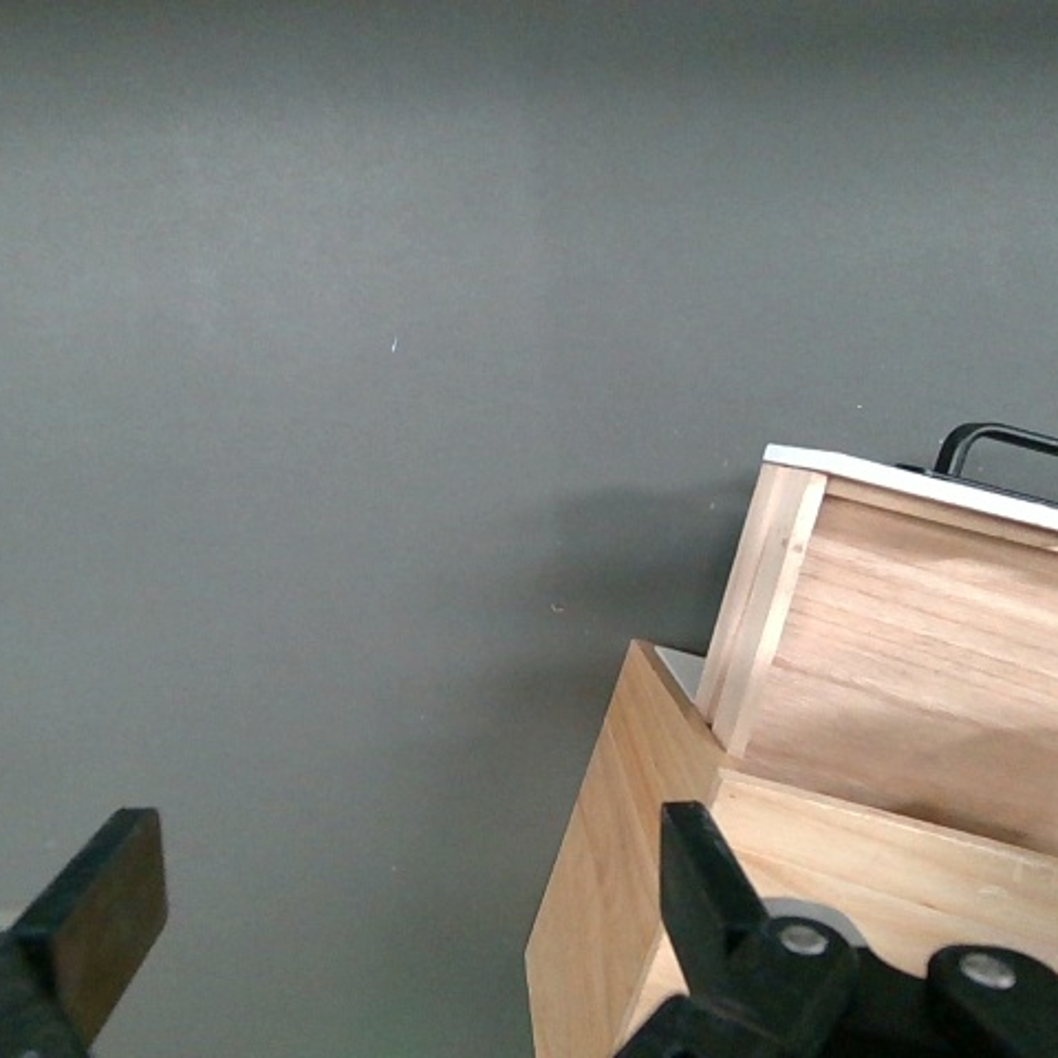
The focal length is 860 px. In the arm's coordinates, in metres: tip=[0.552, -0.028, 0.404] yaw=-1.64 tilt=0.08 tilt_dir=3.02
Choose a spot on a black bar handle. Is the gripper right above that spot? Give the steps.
Black bar handle: at (955, 450)
Going straight down, the gripper lands at: (457, 531)
Error right in the image: about 0.249 m
Error up in the image: about 0.059 m
Image right, in the arm's axes = (cos(yaw), sin(yaw)) = (cos(-1.64), sin(-1.64)) = (-0.069, -0.998)
Image up, in the arm's axes = (-sin(yaw), cos(yaw)) = (0.998, -0.069)
Move = error right * image right + error up * image up = 0.249 * (-0.069, -0.998) + 0.059 * (0.998, -0.069) = (0.042, -0.253) m
Goal = tip + move = (0.552, -0.028) + (0.042, -0.253) = (0.594, -0.281) m
Length of the move = sqrt(0.042^2 + (-0.253)^2) = 0.256 m
Lined up (within 0.02 m)? 0.256 >= 0.02, so no
